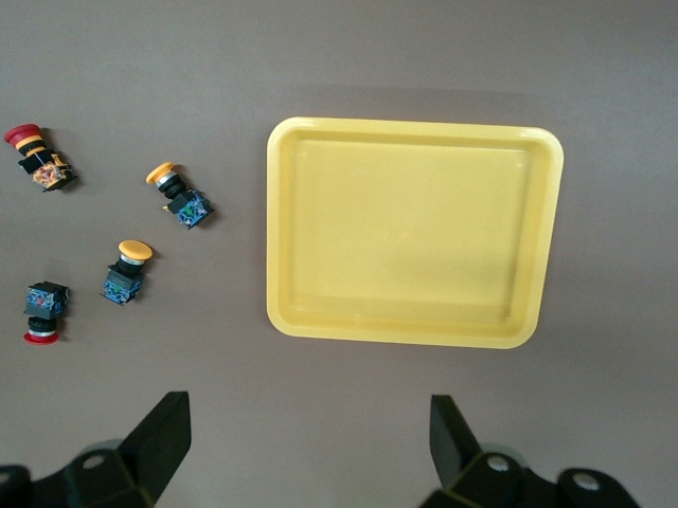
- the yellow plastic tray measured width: 0.330 meters
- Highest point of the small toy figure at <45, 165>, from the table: 0.036 meters
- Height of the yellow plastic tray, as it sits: 0.027 meters
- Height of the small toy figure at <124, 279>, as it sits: 0.032 meters
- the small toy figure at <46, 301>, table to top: 0.032 meters
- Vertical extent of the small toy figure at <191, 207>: 0.034 meters
